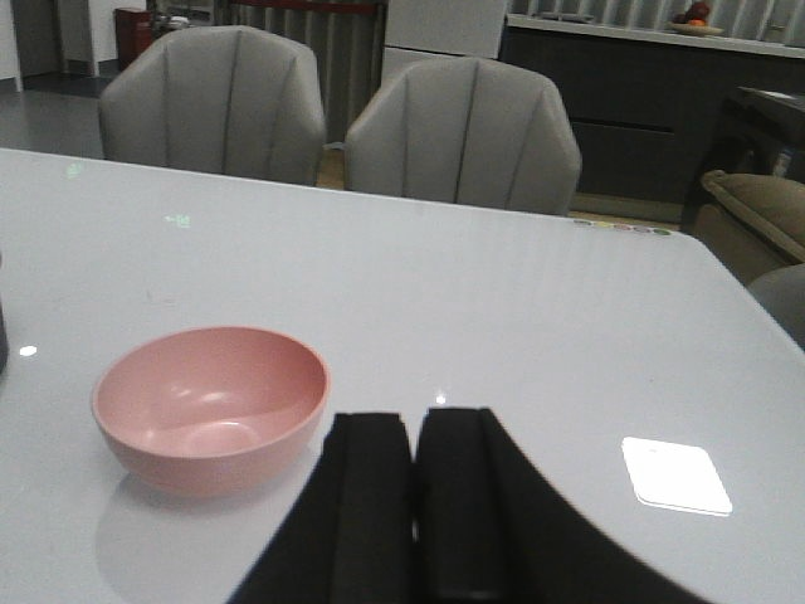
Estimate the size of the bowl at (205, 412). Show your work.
Actual span ≈ 12.2 cm
Opposite edges: (93, 412), (321, 412)
Span in the image = 321 − 93 = 228 px
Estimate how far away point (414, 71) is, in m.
1.286
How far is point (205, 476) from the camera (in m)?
0.327
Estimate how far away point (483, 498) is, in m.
0.084
